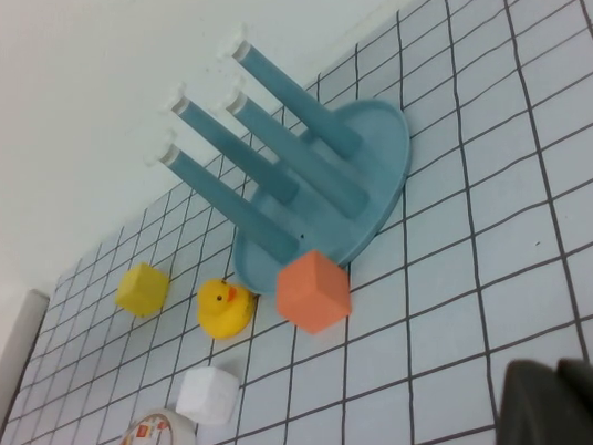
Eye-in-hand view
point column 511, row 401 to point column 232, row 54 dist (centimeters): 36.8
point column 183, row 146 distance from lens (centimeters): 71.7
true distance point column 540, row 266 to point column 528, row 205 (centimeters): 4.0
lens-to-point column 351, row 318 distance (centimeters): 41.0
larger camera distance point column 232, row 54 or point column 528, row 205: point column 232, row 54
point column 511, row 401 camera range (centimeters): 10.8
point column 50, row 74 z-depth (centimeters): 66.3
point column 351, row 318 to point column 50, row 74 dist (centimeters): 42.9
